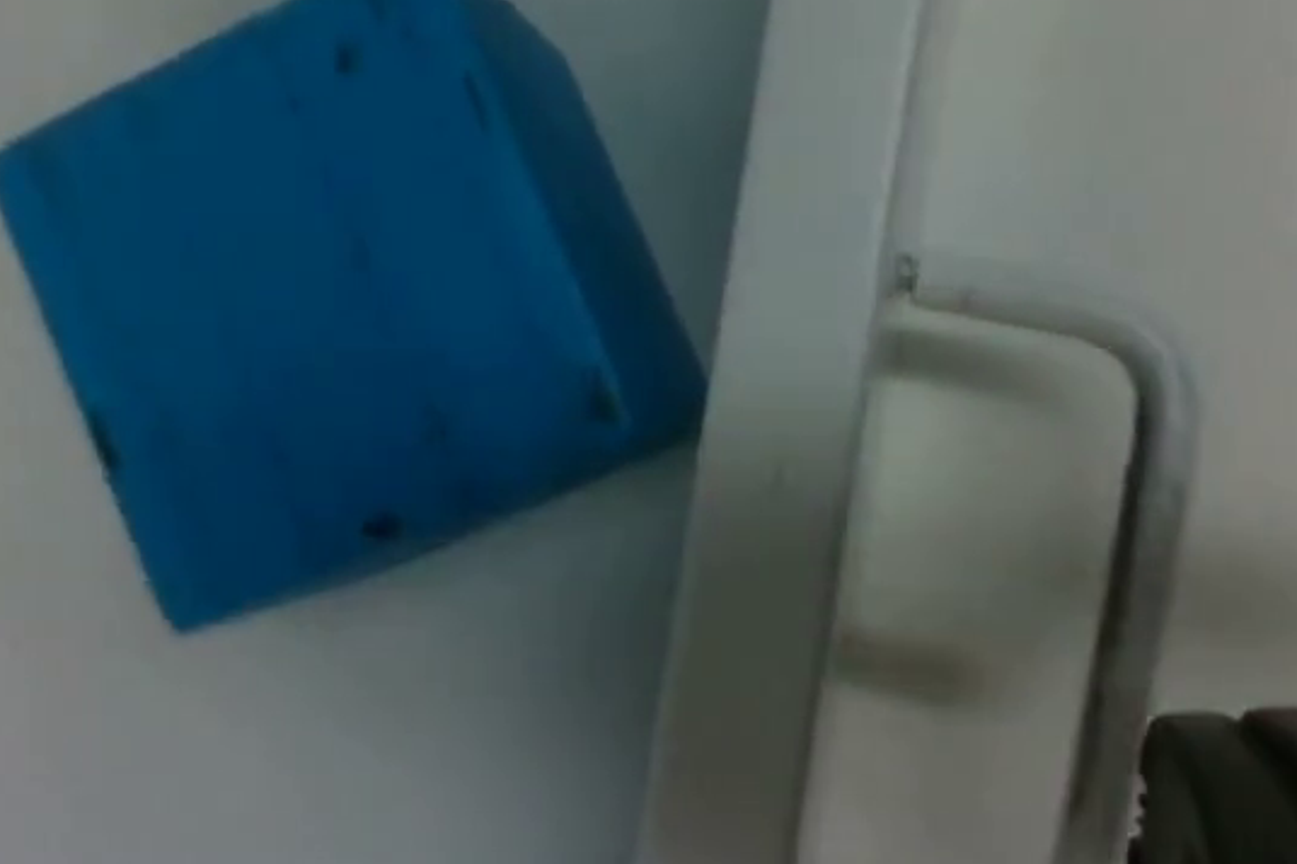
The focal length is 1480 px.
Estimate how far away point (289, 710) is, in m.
0.20
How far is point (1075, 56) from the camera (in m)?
0.17
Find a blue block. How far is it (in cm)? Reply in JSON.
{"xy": [332, 390], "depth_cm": 14.5}
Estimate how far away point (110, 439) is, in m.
0.15
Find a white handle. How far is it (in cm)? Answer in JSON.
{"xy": [1140, 536], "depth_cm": 16.8}
